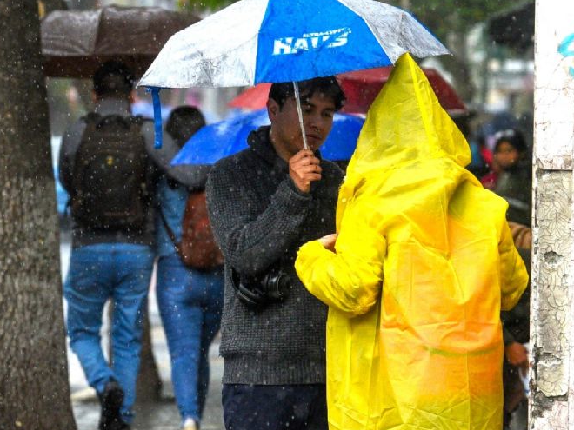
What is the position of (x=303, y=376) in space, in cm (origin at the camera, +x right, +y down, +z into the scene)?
(5, 52, 904)

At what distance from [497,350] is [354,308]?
0.46 meters

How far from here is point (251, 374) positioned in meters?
9.05

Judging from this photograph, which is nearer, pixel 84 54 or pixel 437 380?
pixel 437 380

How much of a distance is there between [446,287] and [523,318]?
18.1 ft

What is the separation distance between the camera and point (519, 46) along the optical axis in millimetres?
32055

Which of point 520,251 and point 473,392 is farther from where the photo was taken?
point 520,251

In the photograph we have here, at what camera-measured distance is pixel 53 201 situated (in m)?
14.2

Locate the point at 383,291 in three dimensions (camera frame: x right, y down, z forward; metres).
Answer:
(0.28, 0.22, 8.14)

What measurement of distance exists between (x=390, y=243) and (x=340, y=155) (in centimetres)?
566

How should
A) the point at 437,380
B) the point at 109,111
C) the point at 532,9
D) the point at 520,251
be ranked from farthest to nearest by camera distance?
the point at 532,9, the point at 109,111, the point at 520,251, the point at 437,380

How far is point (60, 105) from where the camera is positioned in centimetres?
7660

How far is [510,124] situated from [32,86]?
17201 mm

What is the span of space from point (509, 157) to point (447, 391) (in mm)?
11670

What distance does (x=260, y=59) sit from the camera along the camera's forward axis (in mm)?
9065

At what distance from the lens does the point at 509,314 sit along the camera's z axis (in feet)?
44.3

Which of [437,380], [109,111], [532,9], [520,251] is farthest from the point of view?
[532,9]

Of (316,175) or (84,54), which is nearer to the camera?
(316,175)

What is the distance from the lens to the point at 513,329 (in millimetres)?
13587

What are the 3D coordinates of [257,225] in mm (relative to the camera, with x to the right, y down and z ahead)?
(-91, 33, 8870)

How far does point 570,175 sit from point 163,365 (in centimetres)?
1517

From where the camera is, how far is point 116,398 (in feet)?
51.6

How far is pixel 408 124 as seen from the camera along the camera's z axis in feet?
27.5
